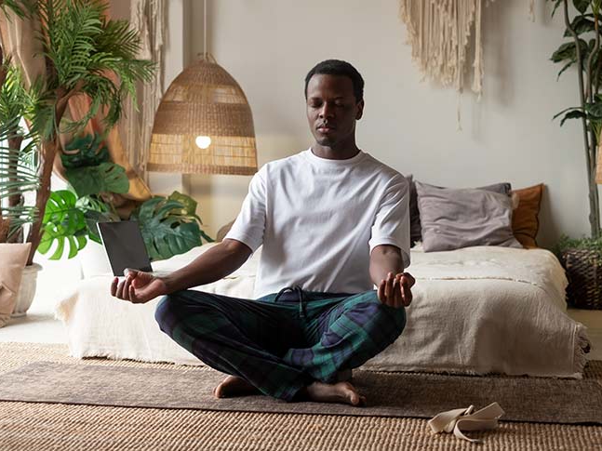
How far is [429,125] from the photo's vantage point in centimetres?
536

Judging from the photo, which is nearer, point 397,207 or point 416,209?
point 397,207

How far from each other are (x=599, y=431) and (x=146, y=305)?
1641 millimetres

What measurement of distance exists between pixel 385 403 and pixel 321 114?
837 millimetres

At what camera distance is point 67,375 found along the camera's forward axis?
10.3 feet

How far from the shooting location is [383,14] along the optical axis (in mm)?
5372

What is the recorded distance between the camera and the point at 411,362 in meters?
3.21

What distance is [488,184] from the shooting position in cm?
533

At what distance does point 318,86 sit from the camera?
9.18 ft

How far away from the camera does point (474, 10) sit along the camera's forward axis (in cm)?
523

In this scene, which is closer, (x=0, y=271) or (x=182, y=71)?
(x=0, y=271)

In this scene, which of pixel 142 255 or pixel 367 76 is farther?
pixel 367 76

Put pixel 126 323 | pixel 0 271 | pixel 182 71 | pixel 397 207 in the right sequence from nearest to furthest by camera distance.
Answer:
1. pixel 397 207
2. pixel 126 323
3. pixel 0 271
4. pixel 182 71

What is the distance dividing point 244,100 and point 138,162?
78 cm

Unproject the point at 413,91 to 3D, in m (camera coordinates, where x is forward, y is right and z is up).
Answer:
(5.37, 0.62, 0.74)

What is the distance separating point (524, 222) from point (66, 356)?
259cm

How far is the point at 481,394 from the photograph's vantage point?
2844mm

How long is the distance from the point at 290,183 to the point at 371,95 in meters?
2.58

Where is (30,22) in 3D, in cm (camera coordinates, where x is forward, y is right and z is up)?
(457, -127, 95)

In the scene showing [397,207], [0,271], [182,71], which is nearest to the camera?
[397,207]

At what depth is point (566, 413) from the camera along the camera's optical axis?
8.62 feet

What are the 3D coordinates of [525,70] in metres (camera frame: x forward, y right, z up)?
(5.25, 1.21, 0.84)

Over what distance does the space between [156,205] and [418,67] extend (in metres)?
1.60
